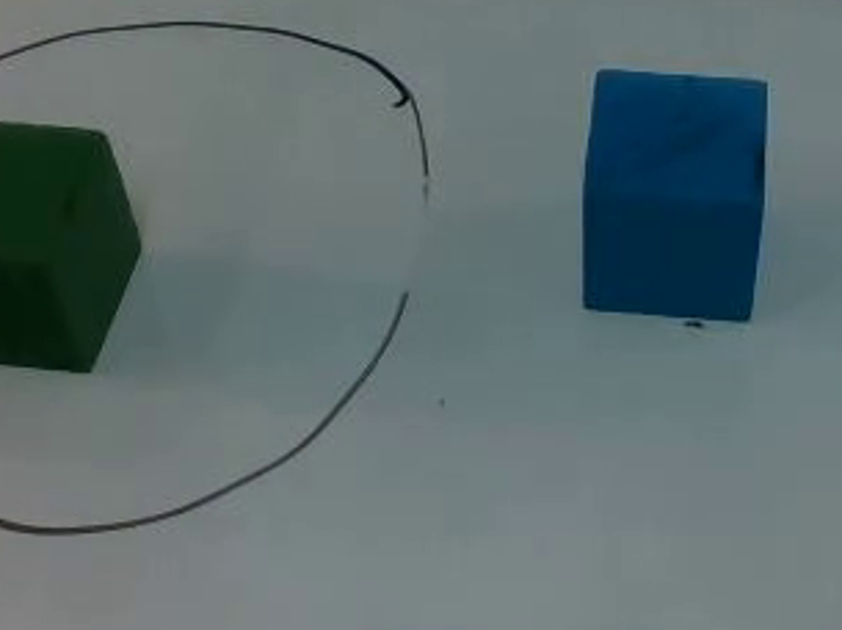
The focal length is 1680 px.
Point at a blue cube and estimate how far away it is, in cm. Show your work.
Position in the image: (677, 145)
Endpoints: (665, 313), (682, 76)
Size in the image = √((682 - 665)² + (313 - 76)²) = 238 px
Physical size ≈ 6.7 cm
Depth = focal length × physical size / size in the image = 1680 × 6.7 / 238 = 47.3 cm
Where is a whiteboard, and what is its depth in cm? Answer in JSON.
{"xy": [677, 540], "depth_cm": 43.3}
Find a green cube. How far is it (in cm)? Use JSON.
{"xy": [9, 241], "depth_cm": 44.2}
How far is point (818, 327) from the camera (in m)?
0.48
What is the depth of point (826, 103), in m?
0.54
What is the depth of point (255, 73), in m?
0.56
